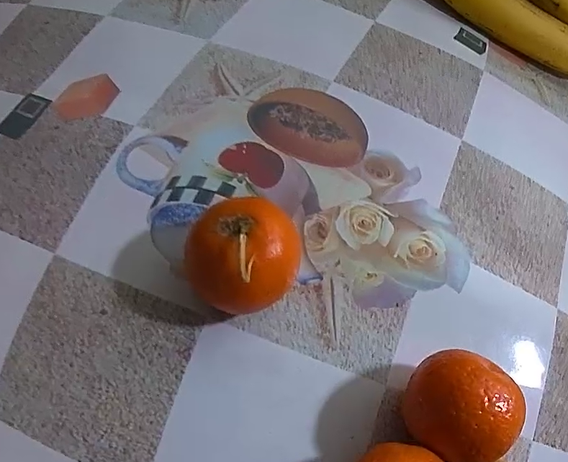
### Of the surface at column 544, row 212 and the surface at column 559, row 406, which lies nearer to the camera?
The surface at column 559, row 406.

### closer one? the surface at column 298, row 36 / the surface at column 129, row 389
The surface at column 129, row 389.

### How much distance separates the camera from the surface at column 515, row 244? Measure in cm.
Roughly 17.7 centimeters.

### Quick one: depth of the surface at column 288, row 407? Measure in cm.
Roughly 13.6 centimeters.

